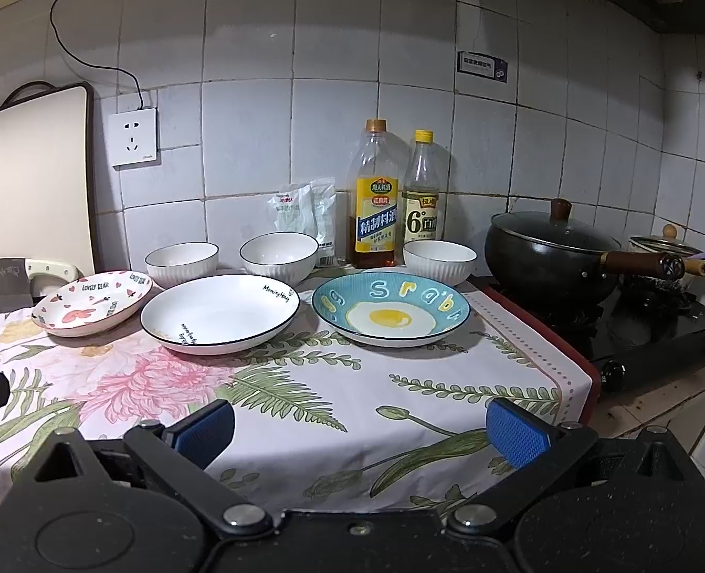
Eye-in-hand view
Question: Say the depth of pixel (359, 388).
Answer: It's about 14.6 inches away.

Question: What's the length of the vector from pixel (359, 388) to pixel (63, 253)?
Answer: About 21.5 inches, straight-line.

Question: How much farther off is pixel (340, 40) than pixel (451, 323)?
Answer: 4.3 inches, approximately.

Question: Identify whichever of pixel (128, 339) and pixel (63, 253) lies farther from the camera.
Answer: Pixel (63, 253) sits farther back.

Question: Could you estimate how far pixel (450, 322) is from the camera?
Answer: It's roughly 18.9 inches from the lens.

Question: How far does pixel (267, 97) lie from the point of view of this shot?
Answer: The depth is 23.3 inches.

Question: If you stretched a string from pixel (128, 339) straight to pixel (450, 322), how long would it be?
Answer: Somewhere around 16.2 inches.

